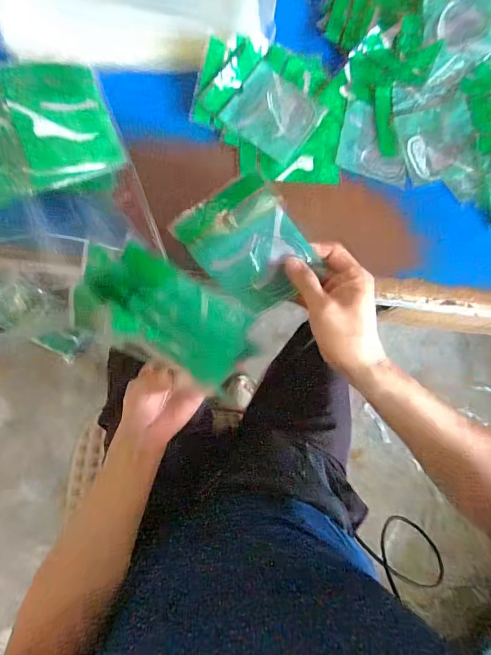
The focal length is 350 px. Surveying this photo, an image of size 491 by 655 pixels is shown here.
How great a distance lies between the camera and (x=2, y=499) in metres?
1.04

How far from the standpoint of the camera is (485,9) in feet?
1.58

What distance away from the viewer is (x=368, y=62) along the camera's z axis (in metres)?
0.48

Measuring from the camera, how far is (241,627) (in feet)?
1.21

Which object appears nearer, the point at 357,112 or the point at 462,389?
the point at 357,112

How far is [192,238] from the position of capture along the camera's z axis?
344 millimetres

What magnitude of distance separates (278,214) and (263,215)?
0.053ft

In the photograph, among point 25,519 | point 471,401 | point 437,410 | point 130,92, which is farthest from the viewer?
point 471,401

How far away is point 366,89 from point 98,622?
0.69 meters

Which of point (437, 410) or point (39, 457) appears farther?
point (39, 457)

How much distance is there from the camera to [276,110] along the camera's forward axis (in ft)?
1.47

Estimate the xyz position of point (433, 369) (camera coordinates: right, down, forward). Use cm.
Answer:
(66.1, 14.8, 121.8)

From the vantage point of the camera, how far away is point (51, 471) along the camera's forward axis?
1090mm

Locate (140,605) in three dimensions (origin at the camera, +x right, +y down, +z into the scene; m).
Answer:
(-0.106, 0.282, 0.351)

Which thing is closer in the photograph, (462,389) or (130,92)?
(130,92)

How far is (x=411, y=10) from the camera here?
18.98 inches

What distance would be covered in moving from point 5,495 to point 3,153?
106.8 centimetres

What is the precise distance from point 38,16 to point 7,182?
24.7cm

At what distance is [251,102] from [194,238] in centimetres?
23.3

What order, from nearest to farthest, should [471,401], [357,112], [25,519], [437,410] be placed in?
[437,410], [357,112], [25,519], [471,401]

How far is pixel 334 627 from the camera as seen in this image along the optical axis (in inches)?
14.09

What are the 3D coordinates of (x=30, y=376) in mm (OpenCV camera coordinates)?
(-674, 153, 1083)

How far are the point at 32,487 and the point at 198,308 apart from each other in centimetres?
110.2
